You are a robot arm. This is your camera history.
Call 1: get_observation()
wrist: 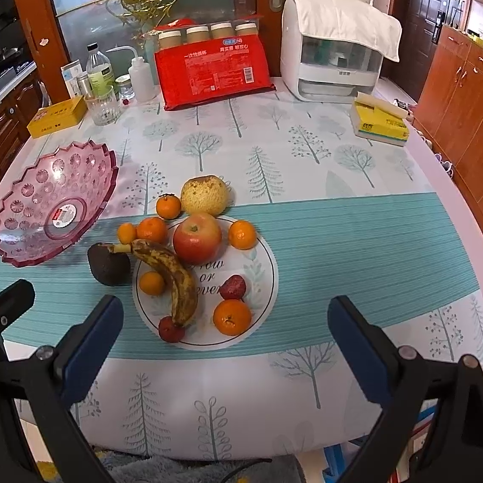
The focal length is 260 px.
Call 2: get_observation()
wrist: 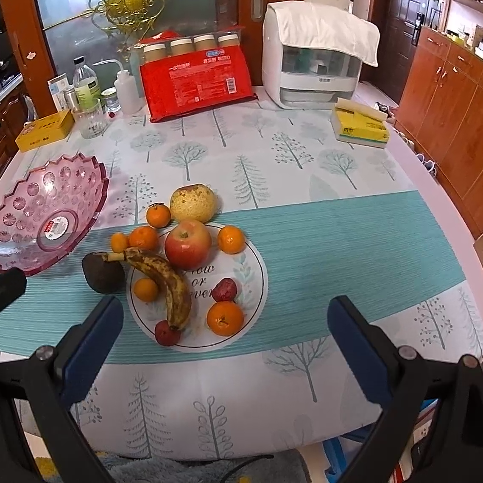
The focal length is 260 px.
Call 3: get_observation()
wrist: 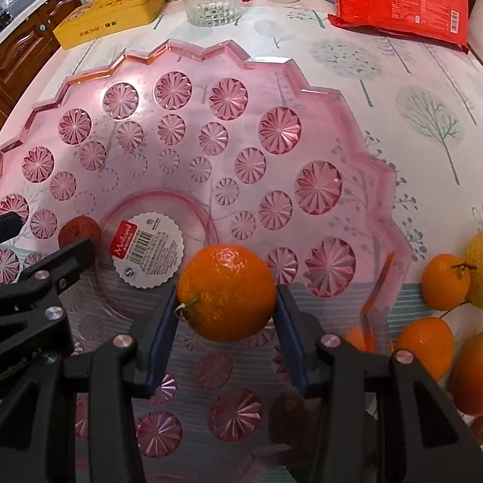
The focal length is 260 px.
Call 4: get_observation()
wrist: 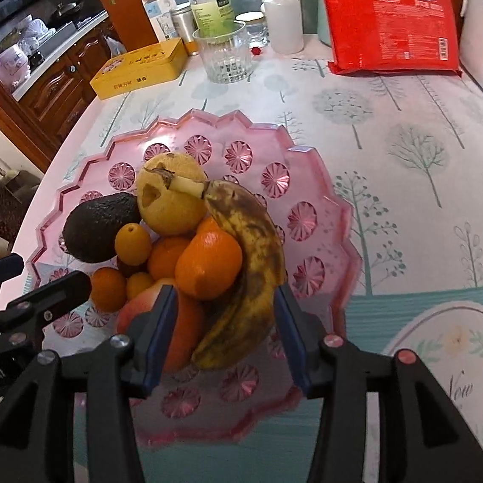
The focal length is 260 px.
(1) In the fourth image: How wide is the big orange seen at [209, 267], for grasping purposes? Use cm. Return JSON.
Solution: {"estimate_cm": 3.7}
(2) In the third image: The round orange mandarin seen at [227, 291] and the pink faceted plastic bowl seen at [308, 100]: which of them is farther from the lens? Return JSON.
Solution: {"estimate": "pink faceted plastic bowl"}
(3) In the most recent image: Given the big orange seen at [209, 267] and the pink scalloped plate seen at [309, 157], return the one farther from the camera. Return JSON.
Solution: {"estimate": "pink scalloped plate"}
